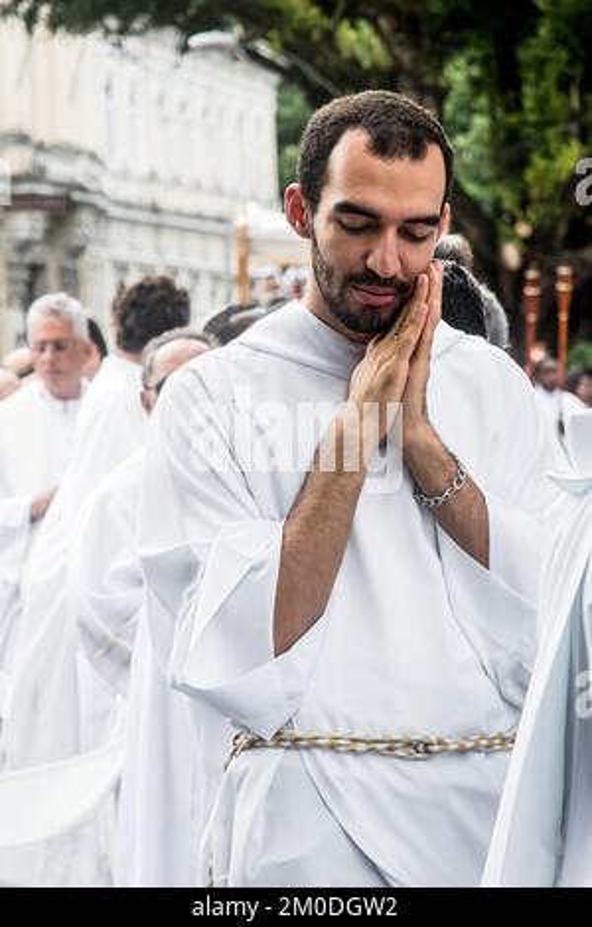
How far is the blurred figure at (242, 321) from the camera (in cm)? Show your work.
Endpoints: (220, 345), (283, 300)
Physical span: about 25.4 cm
Span in pixels = sqrt((283 - 220)^2 + (345 - 300)^2) = 77 px
Focal length: about 2760 px
Depth = focal length * physical span / span in pixels = 2760 * 25.4 / 77 = 910.4 cm
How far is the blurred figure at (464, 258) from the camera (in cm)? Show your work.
Endpoints: (444, 235), (509, 343)
Physical span: about 28.1 cm
Span in pixels = sqrt((509 - 444)^2 + (343 - 235)^2) = 126 px
Depth = focal length * physical span / span in pixels = 2760 * 28.1 / 126 = 615.5 cm
